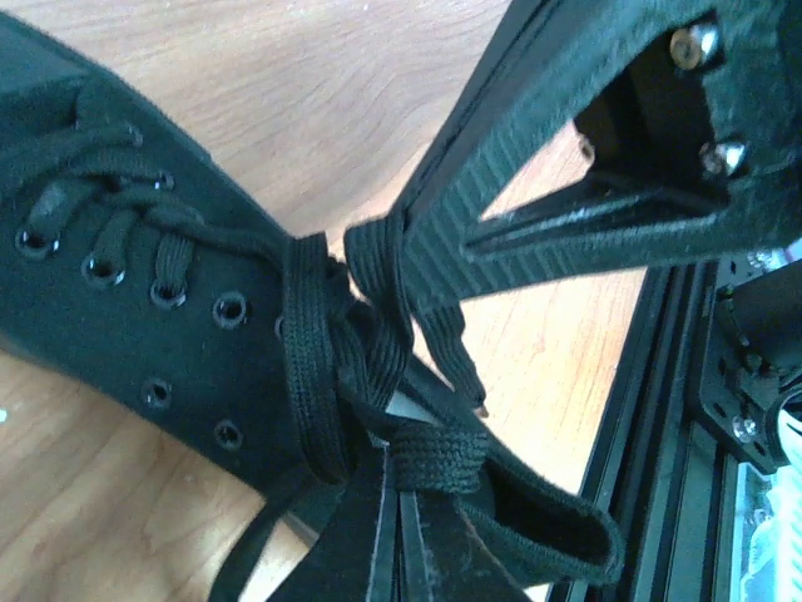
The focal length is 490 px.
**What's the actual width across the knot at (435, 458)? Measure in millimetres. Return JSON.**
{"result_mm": 15}

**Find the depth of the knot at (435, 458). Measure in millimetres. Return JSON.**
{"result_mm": 78}

